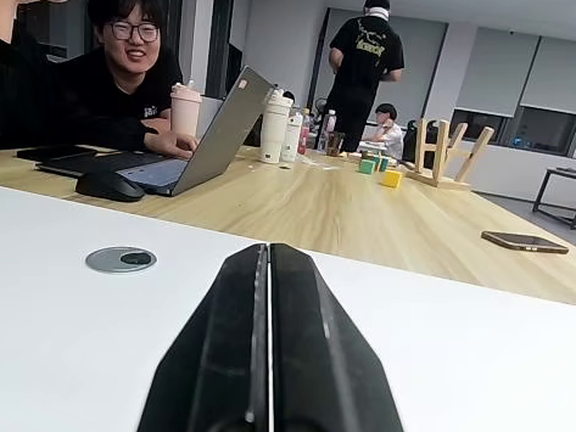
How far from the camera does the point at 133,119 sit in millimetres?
1006

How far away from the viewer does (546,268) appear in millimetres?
579

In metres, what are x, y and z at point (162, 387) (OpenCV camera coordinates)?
(-0.020, 0.028, 0.056)

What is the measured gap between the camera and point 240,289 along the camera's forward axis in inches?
2.83

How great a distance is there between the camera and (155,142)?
0.99 metres

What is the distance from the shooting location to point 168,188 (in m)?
0.61

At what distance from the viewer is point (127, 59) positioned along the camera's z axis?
95.9 centimetres

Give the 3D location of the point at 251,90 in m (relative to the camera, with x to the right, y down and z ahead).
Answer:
(-0.077, -0.258, 0.786)

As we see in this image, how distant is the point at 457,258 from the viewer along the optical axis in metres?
0.54

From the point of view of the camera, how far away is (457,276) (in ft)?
1.60

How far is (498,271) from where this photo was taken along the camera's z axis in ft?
1.71

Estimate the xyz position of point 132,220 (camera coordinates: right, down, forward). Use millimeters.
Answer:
(-191, 6, 439)
